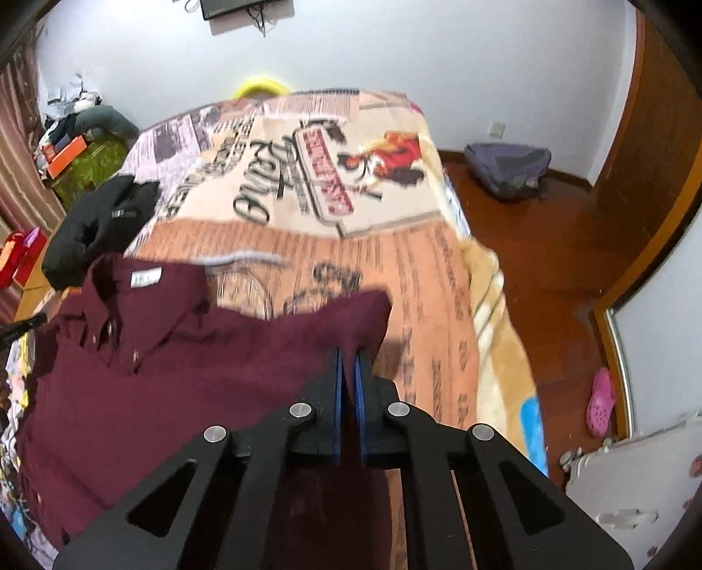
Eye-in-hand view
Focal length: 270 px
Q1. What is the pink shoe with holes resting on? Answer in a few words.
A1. The reddish-brown floor

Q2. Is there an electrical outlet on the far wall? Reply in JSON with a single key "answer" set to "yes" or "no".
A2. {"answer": "yes"}

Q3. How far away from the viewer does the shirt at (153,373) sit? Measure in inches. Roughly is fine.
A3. 8 inches

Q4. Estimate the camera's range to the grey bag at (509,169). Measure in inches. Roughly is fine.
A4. 39 inches

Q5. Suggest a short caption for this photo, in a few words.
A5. Robot gripper holding a maroon shirt

